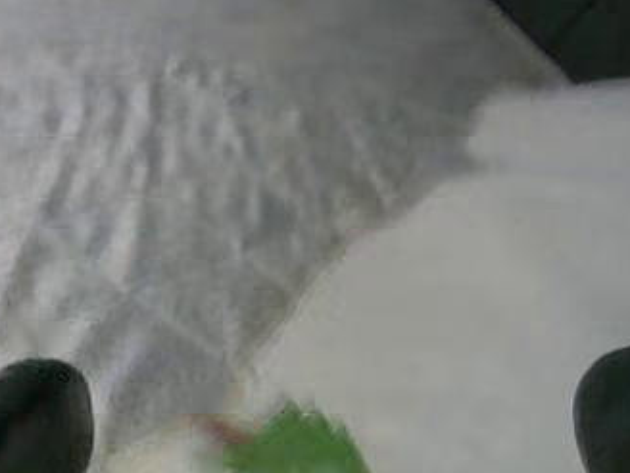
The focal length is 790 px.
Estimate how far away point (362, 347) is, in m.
0.266
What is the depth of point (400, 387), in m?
0.242
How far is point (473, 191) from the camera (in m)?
0.342
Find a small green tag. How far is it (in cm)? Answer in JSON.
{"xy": [294, 448], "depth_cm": 22.6}
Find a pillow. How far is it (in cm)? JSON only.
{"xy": [592, 275], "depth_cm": 27.0}
